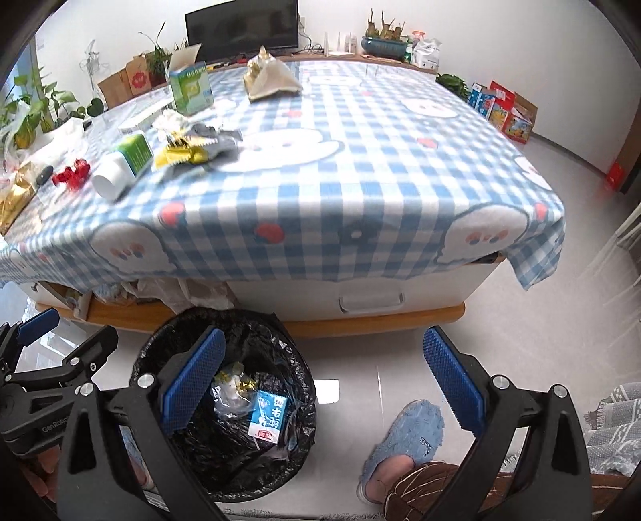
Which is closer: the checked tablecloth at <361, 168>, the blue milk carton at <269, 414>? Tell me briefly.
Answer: Going with the checked tablecloth.
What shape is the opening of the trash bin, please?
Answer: Roughly round
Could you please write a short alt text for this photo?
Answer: Gripper arms reach toward a black-lined trash bin beside a cluttered table with a checked cloth.
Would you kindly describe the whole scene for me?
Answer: A table covered with a blue and white checked cloth holds packages, wrappers and a white bottle, with a dark screen and potted plants toward the back. In front of it, a bin with a black liner contains a small blue and white carton and some clear plastic. Black gripper arms with blue pads reach in from the bottom, and a foot in a fuzzy slipper rests on the shiny floor.
